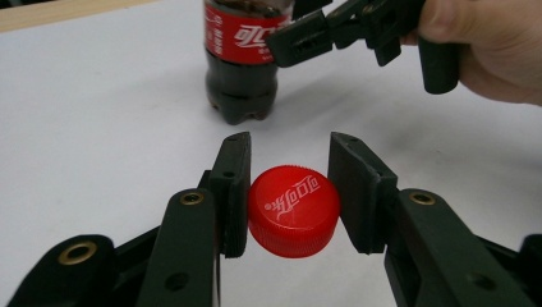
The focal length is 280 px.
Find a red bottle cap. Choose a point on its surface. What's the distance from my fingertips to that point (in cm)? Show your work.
Where the fingertips would meet: pixel (294, 172), depth ≈ 11.4 cm
Red bottle cap: pixel (294, 211), depth ≈ 8.5 cm
Ahead = object depth - fingertip depth = 8.5 - 11.4 = -2.9 cm
Right of the fingertips ≈ -0.2 cm
Down from the fingertips ≈ 1.0 cm
Distance = sqrt(ahead^2 + right^2 + down^2) = sqrt((-2.9)^2 + (-0.2)^2 + 1.0^2) = 3.1 cm
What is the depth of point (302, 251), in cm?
8.3
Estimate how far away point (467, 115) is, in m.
0.300
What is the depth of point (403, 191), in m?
0.076
